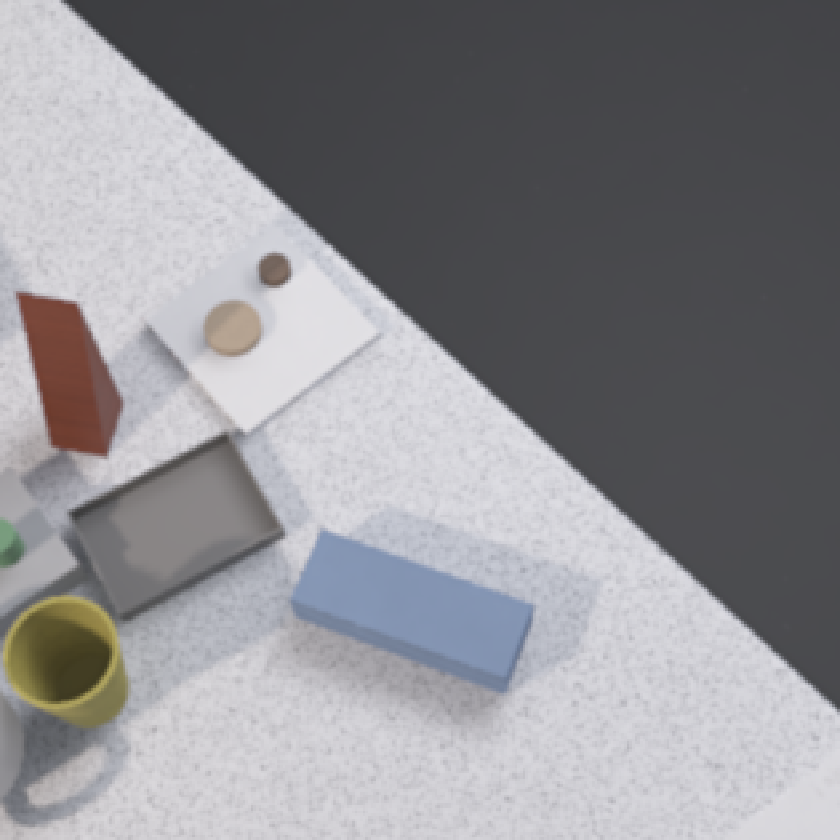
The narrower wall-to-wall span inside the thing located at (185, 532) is 3.1 inches.
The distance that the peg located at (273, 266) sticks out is 0.4 inches.
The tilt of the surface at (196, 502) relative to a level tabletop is 0°.
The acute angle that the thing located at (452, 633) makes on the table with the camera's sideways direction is 21°.
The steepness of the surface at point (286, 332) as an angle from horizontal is 0°.
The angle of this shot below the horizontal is 65°.
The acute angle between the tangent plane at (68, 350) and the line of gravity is 16°.
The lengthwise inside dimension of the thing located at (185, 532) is 4.6 inches.
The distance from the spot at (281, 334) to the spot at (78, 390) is 5.9 inches.
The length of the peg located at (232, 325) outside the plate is 0.3 inches.
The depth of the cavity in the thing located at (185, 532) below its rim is 0.6 inches.
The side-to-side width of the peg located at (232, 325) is 1.6 inches.
